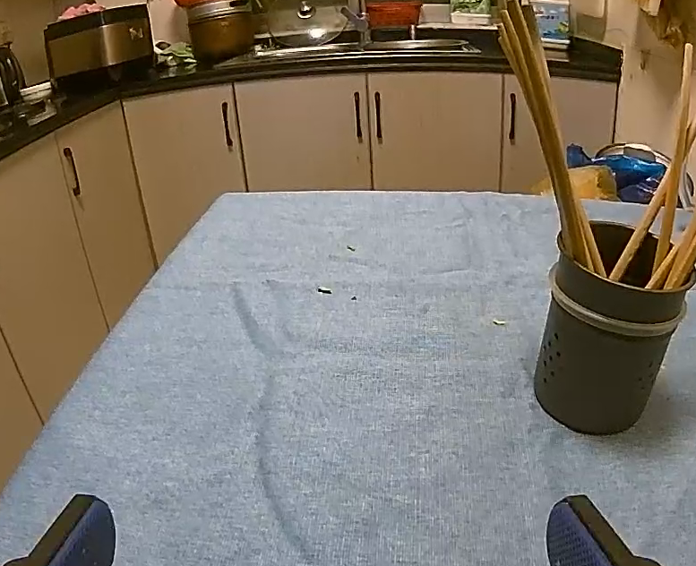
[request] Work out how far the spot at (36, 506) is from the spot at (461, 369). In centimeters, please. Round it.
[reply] Approximately 27 cm
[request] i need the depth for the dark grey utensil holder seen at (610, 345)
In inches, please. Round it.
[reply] Approximately 10 in
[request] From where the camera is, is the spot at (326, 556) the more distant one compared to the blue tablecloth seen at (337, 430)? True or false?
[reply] False
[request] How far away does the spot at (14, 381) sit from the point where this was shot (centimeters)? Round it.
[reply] Approximately 102 cm
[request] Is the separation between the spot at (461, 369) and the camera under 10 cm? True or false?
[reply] False
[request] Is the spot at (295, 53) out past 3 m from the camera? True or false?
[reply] False
